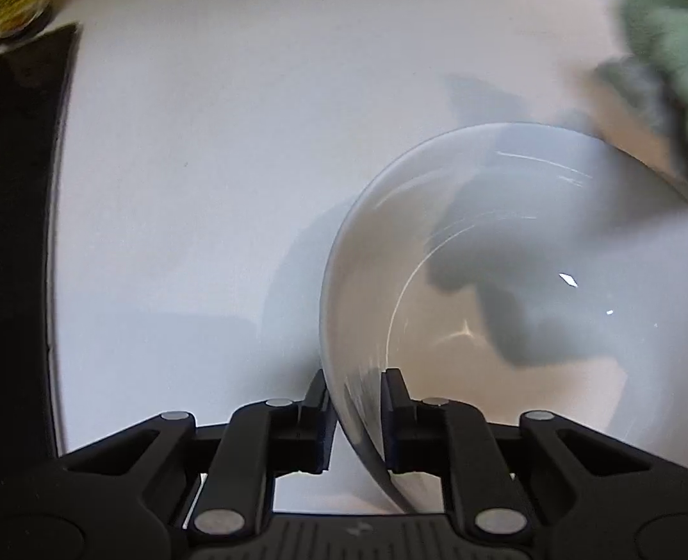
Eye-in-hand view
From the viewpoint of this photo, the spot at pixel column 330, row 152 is 25 cm away.
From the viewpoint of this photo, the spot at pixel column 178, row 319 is 21 cm away.
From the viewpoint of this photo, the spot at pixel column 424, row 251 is 18 cm away.
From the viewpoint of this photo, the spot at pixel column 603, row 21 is 33 cm away.
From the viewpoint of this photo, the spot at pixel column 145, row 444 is 8 cm away.
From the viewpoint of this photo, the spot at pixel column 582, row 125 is 27 cm away.
